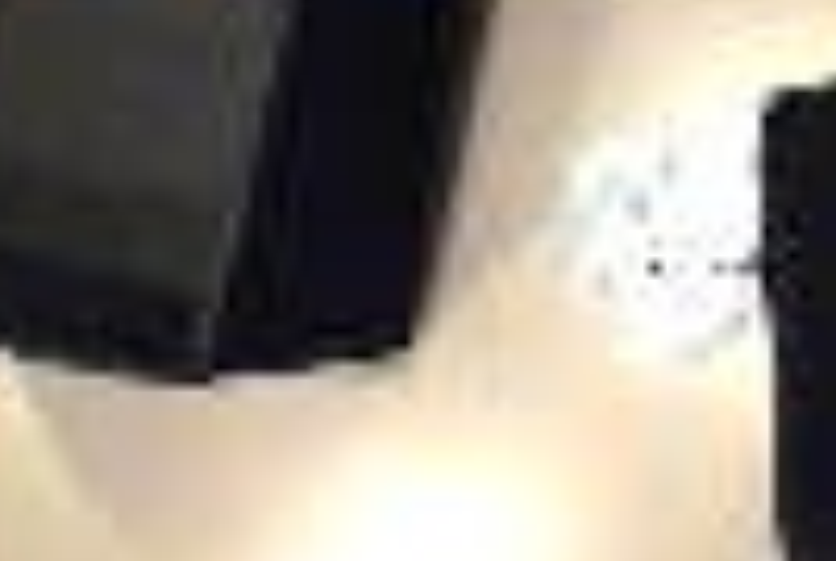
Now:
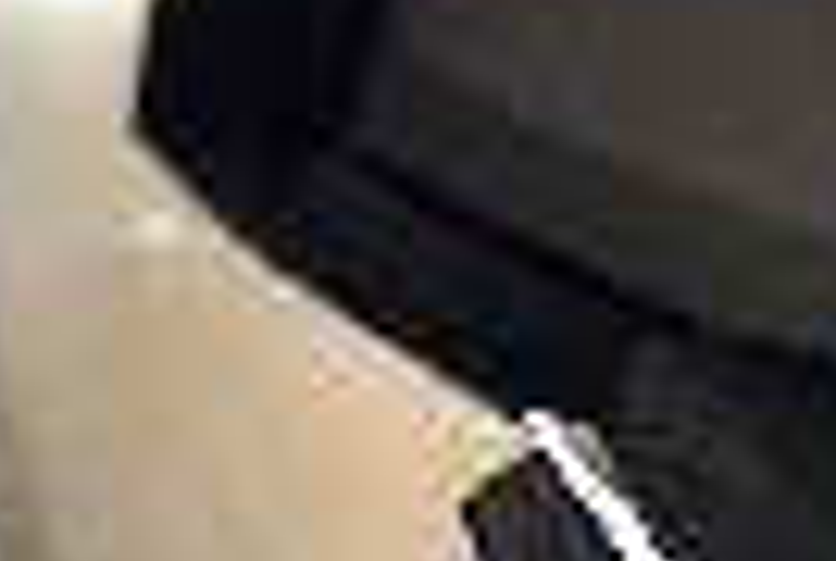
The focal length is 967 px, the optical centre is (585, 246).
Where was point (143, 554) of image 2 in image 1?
out of view
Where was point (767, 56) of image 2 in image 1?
[190, 60]
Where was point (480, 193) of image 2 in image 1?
out of view
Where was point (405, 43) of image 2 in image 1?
out of view
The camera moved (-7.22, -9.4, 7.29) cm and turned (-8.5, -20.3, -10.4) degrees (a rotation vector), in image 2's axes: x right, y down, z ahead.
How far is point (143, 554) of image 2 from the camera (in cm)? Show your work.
Match in image 1: out of view, so can't triangulate
Depth ≈ 218.7 cm
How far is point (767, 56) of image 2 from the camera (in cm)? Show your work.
Match in image 1: (190, 60)
Lens distortion: too large to triangulate
Depth ≈ 35.9 cm
